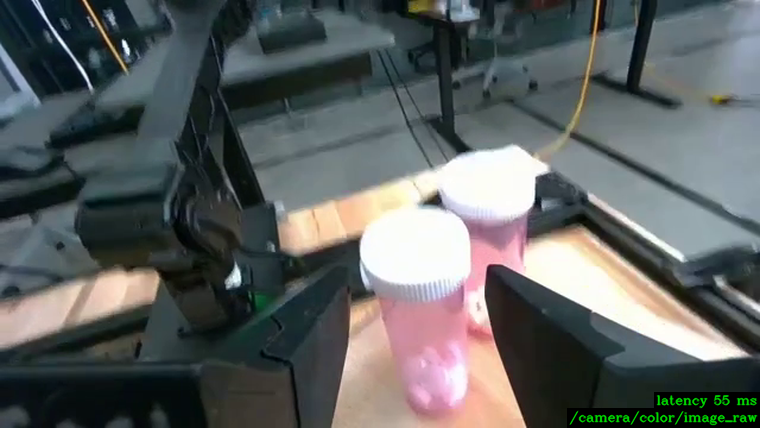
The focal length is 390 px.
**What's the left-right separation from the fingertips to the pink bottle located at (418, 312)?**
left 0.3 cm

